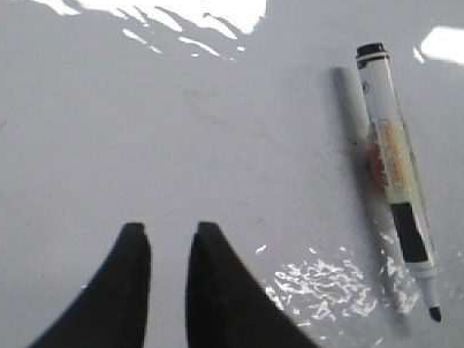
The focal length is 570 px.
1. Estimate how far the marker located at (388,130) sits to the left or right of the gripper tips.
A) 10.8 centimetres to the right
B) 10.8 centimetres to the left
A
2. how far ahead along the gripper direction is the marker
A) 15.9 centimetres
B) 32.2 centimetres
C) 7.8 centimetres
D) 3.9 centimetres
A
